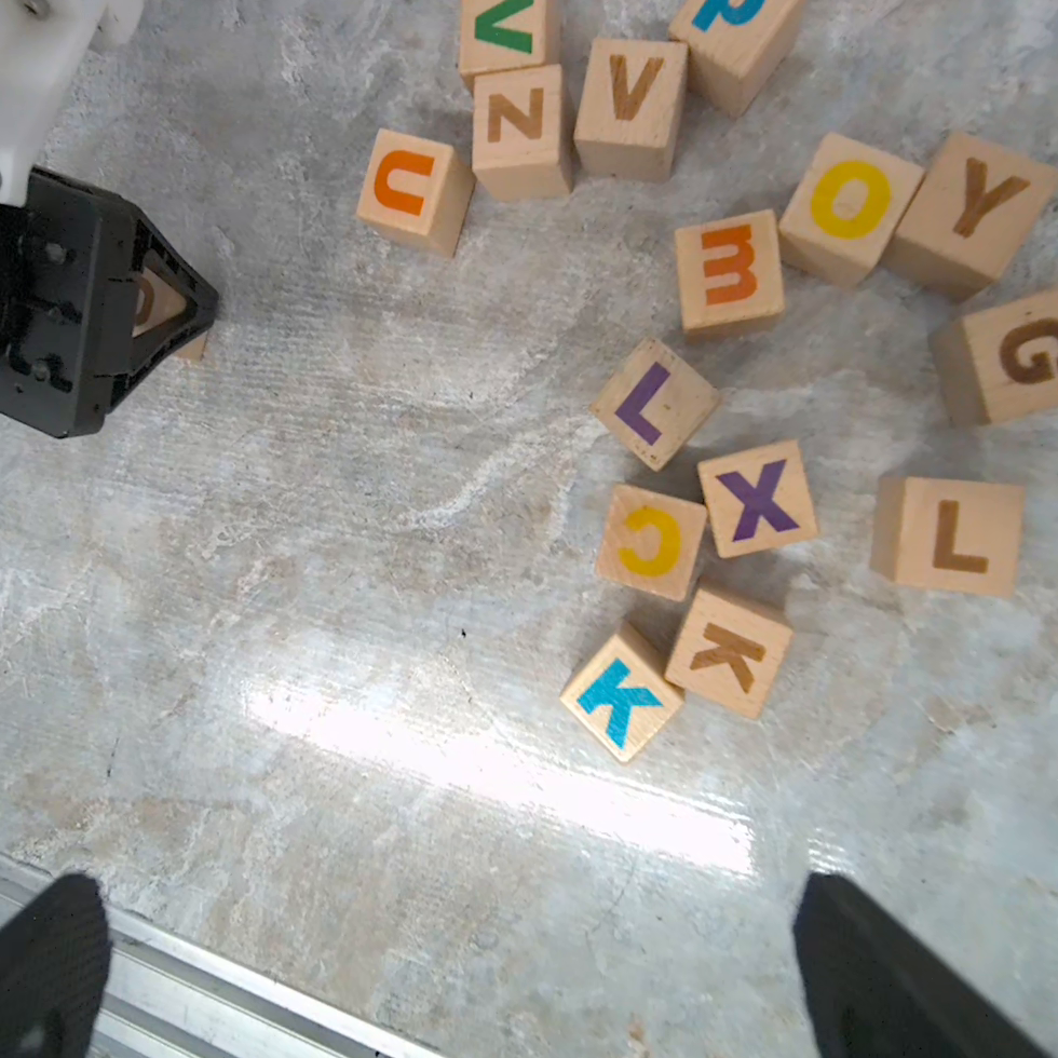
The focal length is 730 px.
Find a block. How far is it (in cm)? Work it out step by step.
Location: (980, 199)
Endpoints: (918, 191), (1020, 244)
Size in the image = sqrt((1020 - 918)^2 + (244 - 191)^2) = 115 px
Actual size: about 3.0 cm
Depth = focal length * actual size / size in the image = 730 * 3.0 / 115 = 19.0 cm
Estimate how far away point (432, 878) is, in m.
0.291
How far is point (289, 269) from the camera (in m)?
0.301
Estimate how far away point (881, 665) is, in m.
0.240
